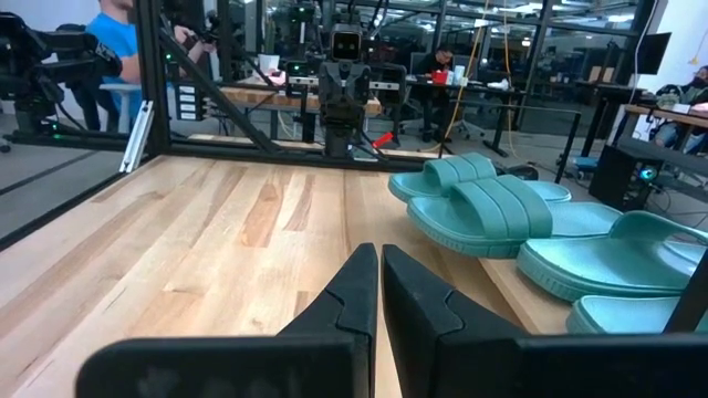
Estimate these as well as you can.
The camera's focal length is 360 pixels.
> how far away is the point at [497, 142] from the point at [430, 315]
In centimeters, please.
A string stretched from the point at [430, 315] to the point at [497, 142] would measure 502.5 centimeters.
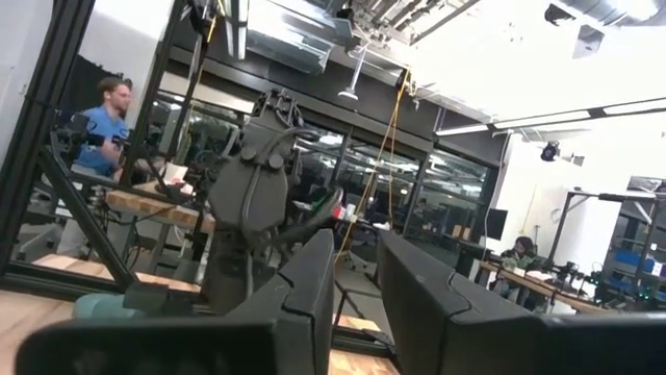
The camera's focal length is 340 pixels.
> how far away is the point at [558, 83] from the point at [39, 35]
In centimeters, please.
A string stretched from the point at [39, 35] to the point at [558, 83] would measure 416.3 centimeters.
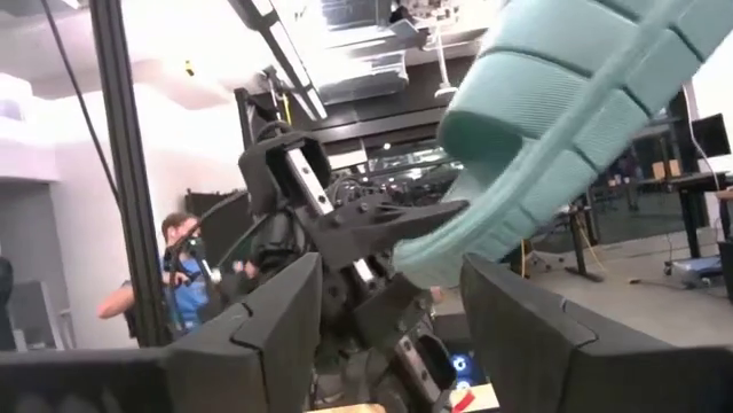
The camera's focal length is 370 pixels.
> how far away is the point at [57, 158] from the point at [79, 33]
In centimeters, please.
A string stretched from the point at [79, 33] to the point at [57, 158] would measure 137.0 centimeters.
